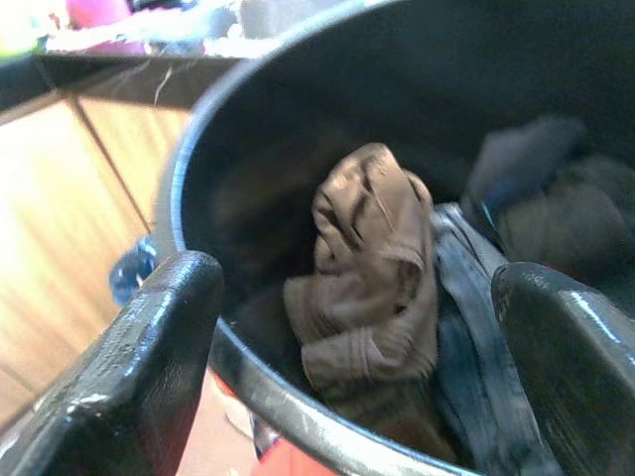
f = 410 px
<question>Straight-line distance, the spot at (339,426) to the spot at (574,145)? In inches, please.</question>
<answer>10.9 in.</answer>
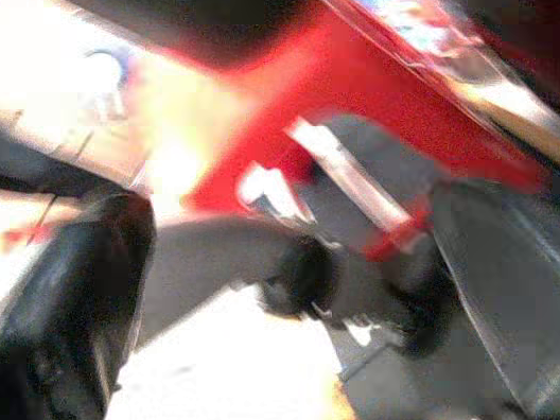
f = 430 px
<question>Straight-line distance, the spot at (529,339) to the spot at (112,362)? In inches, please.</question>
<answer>2.7 in.</answer>
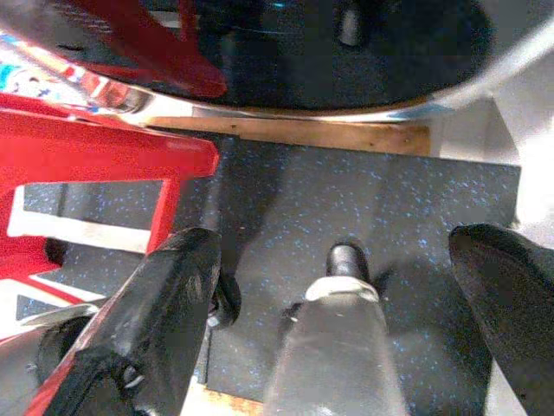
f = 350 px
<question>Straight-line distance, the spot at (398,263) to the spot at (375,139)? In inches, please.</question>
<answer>9.0 in.</answer>
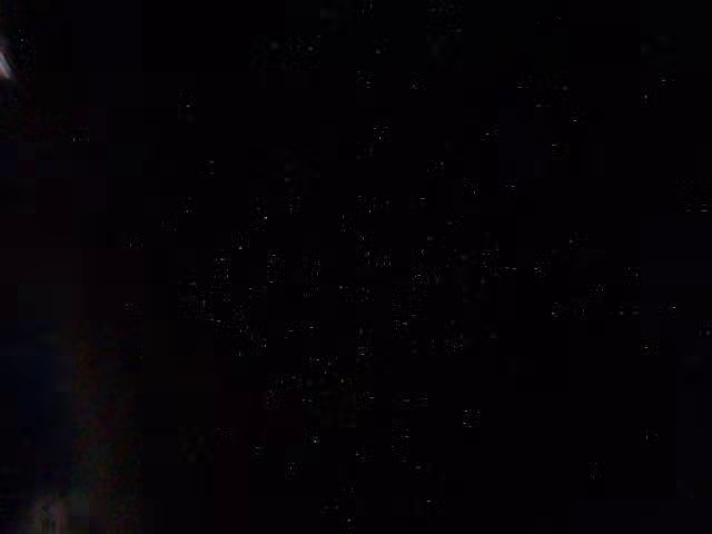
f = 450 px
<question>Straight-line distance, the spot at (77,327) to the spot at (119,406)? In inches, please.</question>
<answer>0.5 in.</answer>
